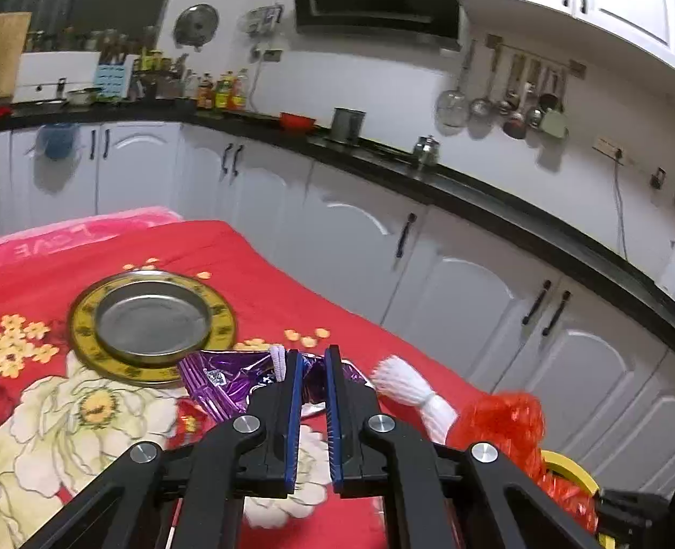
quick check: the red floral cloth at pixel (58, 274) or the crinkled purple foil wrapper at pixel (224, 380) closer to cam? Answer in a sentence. That's the crinkled purple foil wrapper.
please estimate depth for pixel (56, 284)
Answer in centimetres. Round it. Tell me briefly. Around 30 centimetres.
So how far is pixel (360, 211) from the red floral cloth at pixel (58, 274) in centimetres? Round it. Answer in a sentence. That's roughly 78 centimetres.
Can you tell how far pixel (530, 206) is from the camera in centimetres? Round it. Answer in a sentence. The camera is 112 centimetres from pixel (530, 206).
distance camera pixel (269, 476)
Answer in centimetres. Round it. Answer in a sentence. The camera is 6 centimetres from pixel (269, 476).
